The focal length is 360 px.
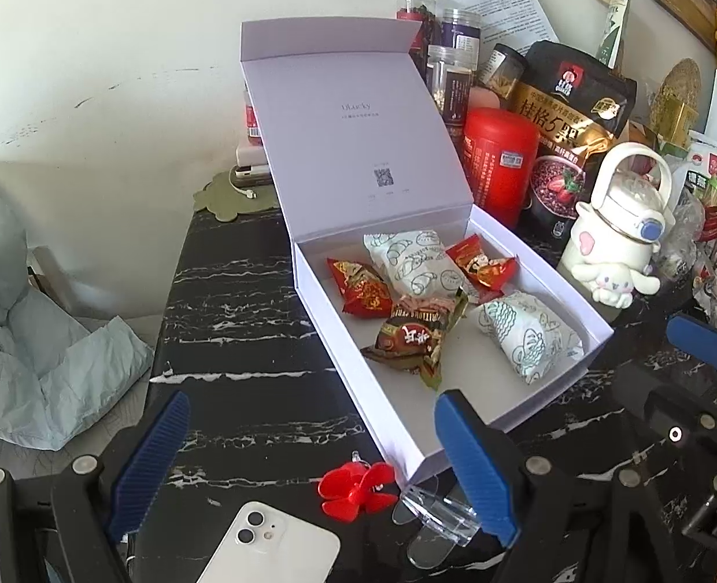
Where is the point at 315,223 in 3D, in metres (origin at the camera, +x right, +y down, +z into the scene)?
(-0.040, -0.064, 0.330)

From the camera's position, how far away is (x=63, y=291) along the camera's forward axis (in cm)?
63.2

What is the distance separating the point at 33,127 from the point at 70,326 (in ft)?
1.370

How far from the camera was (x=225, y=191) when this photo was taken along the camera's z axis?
508mm

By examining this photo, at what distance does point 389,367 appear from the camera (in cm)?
29.4

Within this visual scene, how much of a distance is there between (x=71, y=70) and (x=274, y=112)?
41.4 centimetres

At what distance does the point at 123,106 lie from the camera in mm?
430

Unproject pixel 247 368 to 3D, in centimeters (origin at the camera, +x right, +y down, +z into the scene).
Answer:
(-9.4, 6.6, 28.7)

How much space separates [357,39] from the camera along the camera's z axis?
0.353m

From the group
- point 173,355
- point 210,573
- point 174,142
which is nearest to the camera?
point 210,573

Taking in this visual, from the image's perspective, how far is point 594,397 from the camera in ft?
0.913

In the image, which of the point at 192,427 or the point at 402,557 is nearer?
the point at 402,557

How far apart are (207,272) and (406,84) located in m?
0.333

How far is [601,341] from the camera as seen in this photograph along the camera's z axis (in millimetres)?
251

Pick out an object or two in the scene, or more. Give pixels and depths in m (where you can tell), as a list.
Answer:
- table (243,343): 0.306 m
- clear clip (434,511)
- red clip (353,491): 0.195 m
- box (544,395)

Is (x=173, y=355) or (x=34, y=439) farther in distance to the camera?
(x=34, y=439)

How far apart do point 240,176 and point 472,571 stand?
55.6cm

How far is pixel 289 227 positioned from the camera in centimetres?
32.1
